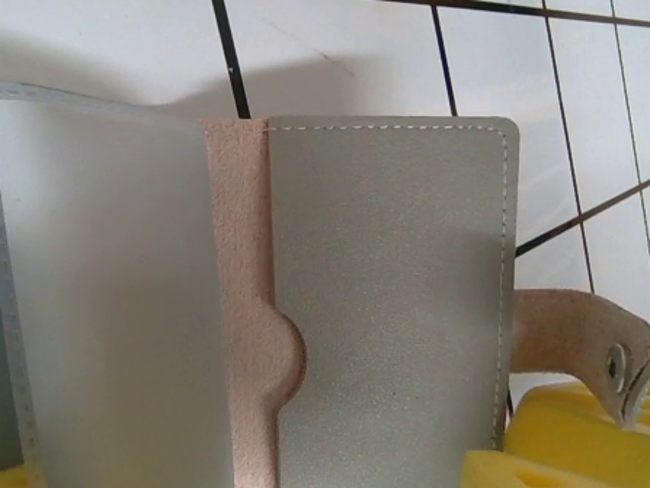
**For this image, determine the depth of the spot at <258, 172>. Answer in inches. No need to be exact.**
5 inches.

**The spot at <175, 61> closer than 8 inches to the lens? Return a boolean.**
True

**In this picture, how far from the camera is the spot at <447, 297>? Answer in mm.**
128 millimeters.

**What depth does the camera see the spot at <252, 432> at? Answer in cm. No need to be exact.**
12 centimeters.

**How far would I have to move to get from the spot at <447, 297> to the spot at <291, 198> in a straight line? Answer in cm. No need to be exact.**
4 centimeters.

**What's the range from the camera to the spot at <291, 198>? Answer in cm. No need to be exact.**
12 centimeters.

